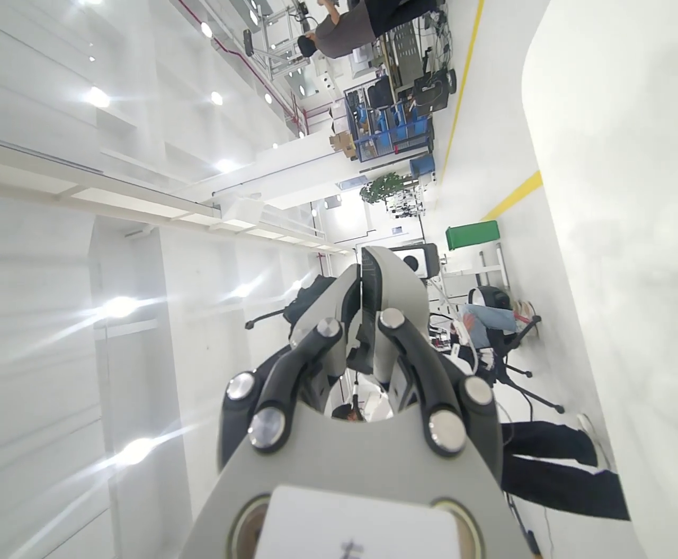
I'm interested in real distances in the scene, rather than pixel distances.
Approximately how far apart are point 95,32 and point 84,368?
4.641 m

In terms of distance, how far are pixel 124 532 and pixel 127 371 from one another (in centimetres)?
197.5

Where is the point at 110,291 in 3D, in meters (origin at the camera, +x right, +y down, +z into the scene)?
(-3.544, 0.435, 3.371)

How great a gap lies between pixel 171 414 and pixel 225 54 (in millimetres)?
6790

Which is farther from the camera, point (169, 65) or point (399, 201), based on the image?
point (399, 201)

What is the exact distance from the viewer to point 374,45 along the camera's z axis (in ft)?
10.649

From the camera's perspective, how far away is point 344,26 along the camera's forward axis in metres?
2.591

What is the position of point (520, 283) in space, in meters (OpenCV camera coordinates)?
(1.450, 0.203, 2.118)

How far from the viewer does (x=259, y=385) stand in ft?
0.240

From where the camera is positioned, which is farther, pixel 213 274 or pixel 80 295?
pixel 213 274

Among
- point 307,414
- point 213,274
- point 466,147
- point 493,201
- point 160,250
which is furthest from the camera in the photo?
point 213,274

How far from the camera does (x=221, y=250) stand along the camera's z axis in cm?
487.5

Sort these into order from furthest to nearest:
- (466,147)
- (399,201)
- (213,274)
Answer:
(399,201), (213,274), (466,147)

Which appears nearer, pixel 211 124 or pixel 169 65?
pixel 169 65

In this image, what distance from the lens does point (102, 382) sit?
312.1cm

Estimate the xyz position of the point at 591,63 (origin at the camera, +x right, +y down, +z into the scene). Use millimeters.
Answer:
(200, -170, 202)

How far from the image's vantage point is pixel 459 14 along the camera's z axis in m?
2.365

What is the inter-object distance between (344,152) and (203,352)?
4588mm

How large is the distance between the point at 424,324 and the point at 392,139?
17.408 feet

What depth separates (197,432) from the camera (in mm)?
3732

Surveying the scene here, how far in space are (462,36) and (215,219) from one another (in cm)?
482.4

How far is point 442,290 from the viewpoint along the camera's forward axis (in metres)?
2.690

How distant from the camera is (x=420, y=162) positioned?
5.170 metres
